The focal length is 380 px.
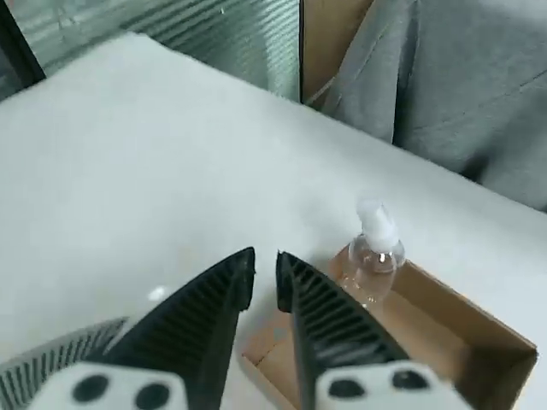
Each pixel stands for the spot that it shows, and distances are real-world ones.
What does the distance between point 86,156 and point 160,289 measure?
0.725ft

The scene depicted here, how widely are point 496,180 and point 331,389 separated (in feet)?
1.431

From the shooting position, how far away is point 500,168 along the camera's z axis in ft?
1.399

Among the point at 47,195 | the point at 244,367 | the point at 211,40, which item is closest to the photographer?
the point at 244,367

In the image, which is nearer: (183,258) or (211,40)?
(183,258)

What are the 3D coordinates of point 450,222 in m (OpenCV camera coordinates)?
(0.179, 0.018, 0.411)

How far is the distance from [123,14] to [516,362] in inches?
28.64

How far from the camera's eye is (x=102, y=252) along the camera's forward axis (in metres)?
0.402

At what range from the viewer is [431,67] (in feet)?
1.363

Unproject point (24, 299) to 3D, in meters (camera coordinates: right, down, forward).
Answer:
(-0.248, 0.091, 0.372)

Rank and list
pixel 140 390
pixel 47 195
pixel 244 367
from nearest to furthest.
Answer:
pixel 140 390, pixel 244 367, pixel 47 195

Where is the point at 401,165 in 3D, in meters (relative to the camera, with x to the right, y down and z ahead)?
(0.143, -0.048, 0.464)

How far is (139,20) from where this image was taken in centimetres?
68.5

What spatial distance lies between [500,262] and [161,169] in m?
0.387

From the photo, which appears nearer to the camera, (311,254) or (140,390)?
(140,390)

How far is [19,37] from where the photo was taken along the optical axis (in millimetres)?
532

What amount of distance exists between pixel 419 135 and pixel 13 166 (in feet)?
1.651

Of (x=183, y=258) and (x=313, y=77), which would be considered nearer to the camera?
(x=183, y=258)

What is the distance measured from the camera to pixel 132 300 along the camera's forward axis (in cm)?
36.9

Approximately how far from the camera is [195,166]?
471 millimetres

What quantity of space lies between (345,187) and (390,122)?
0.381 ft

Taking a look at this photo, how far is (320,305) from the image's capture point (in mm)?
102

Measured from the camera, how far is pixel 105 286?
1.240ft
